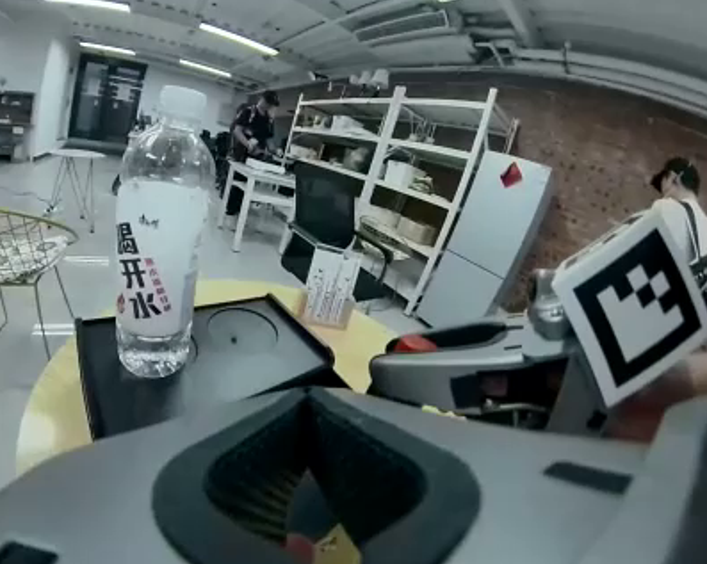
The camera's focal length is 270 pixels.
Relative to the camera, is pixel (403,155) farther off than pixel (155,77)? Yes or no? no
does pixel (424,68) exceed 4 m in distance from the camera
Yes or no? no
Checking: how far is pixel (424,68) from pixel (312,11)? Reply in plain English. Pixel (312,11) lies at a distance from pixel (424,68) of about 1.46 m.
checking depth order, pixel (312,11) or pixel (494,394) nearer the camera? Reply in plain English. Of pixel (312,11) and pixel (494,394), nearest the camera position is pixel (494,394).
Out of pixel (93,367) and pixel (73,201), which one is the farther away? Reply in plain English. Of the pair pixel (93,367) and pixel (73,201), the one farther out is pixel (73,201).
